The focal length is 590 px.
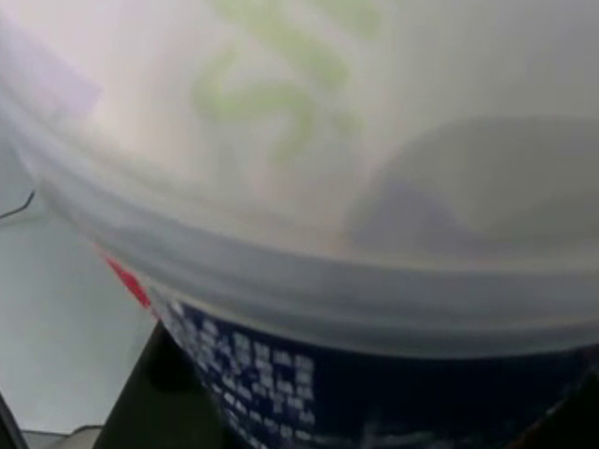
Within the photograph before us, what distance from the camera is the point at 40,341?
1245mm

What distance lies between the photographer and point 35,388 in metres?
1.20

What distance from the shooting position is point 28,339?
1251mm

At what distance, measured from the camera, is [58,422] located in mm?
1157

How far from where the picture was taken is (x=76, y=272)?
1.32 m
